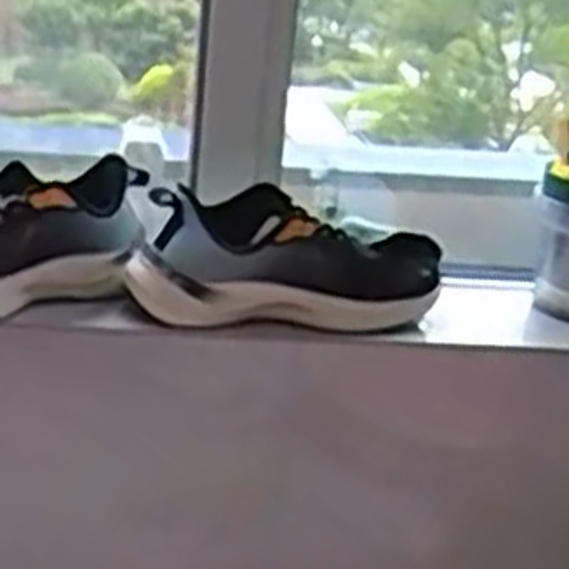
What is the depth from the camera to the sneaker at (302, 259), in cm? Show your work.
Edge pixels: (127, 261), (440, 272)
Actual size across the line of sight ≈ 27.4 cm
Size in pixels = √((440 - 127)² + (272 - 261)²) = 313 px
Focal length ≈ 1170 px
Depth = focal length · actual size / size in pixels = 1170 · 27.4 / 313 = 102.4 cm
